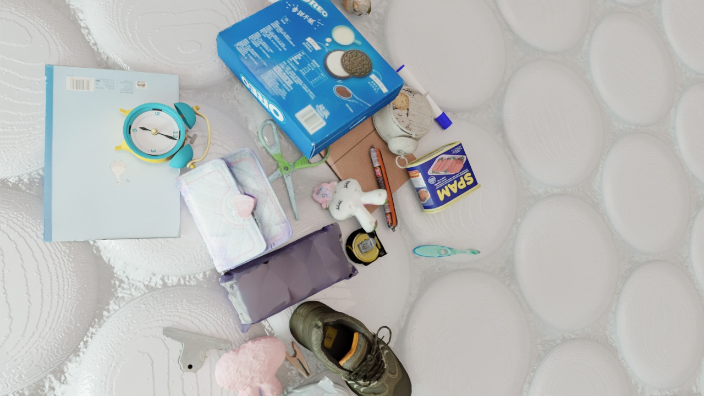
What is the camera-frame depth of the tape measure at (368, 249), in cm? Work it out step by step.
Edge pixels: (354, 230), (372, 263)
Actual span across the line of sight ≈ 6.1 cm
Span in pixels = √((372 - 354)² + (263 - 230)²) = 38 px
Focal length ≈ 500 px
Depth = focal length × actual span / span in pixels = 500 × 6.1 / 38 = 80.3 cm
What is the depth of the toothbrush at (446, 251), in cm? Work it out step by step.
Edge pixels: (413, 251), (480, 251)
Actual span across the line of sight ≈ 12.0 cm
Span in pixels = 480 - 413 = 67 px
Depth = focal length × actual span / span in pixels = 500 × 12.0 / 67 = 89.6 cm
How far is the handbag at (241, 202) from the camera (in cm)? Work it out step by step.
Edge pixels: (210, 160), (256, 257)
Actual span across the line of sight ≈ 16.2 cm
Span in pixels = √((256 - 210)² + (257 - 160)²) = 107 px
Depth = focal length × actual span / span in pixels = 500 × 16.2 / 107 = 75.7 cm
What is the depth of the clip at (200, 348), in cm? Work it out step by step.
Edge pixels: (162, 331), (231, 346)
Actual span across the line of sight ≈ 10.2 cm
Span in pixels = √((231 - 162)² + (346 - 331)²) = 71 px
Depth = focal length × actual span / span in pixels = 500 × 10.2 / 71 = 71.8 cm
